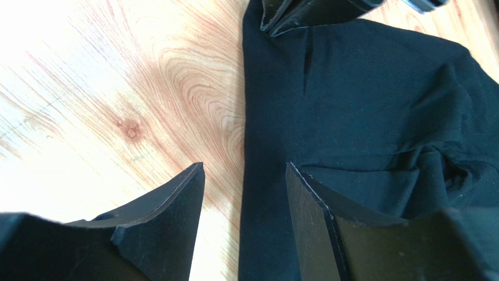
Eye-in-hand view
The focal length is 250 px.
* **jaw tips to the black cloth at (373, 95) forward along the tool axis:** 9.5 cm.
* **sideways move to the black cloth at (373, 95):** Right 11.7 cm.
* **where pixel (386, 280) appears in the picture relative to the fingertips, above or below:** Below.
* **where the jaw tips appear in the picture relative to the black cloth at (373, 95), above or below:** Below.
